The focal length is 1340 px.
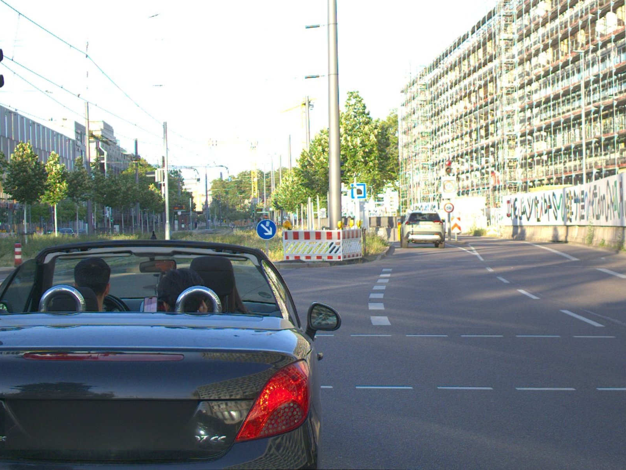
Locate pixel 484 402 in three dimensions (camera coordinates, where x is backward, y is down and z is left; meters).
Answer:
(-11.04, 1.36, -1.41)

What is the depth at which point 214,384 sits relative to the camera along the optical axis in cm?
497

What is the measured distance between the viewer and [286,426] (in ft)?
16.5

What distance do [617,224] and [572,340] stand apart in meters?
41.1

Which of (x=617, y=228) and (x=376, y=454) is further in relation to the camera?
(x=617, y=228)

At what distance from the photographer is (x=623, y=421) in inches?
397

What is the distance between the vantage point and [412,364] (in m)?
13.9

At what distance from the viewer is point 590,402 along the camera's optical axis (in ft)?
36.4

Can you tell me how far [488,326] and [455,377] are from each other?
6.03 metres

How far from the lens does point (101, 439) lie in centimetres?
493

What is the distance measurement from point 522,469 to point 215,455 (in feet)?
12.0

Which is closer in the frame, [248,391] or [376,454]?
[248,391]

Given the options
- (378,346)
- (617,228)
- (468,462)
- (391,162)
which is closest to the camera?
(468,462)

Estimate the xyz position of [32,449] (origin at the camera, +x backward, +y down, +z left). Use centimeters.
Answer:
(-485, 77, 102)

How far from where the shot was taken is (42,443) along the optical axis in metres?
4.87

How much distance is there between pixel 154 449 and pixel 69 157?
7381cm

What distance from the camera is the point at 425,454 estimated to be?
341 inches

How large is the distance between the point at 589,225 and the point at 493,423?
6173 centimetres

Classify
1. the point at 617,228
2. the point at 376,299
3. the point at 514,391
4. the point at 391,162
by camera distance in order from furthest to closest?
the point at 617,228 > the point at 391,162 > the point at 376,299 > the point at 514,391

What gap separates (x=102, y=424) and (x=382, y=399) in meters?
6.26

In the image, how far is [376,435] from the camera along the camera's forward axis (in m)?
9.28

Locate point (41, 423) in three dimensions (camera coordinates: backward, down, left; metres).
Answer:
(-4.92, 0.69, 1.00)

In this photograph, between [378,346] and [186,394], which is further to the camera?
[378,346]
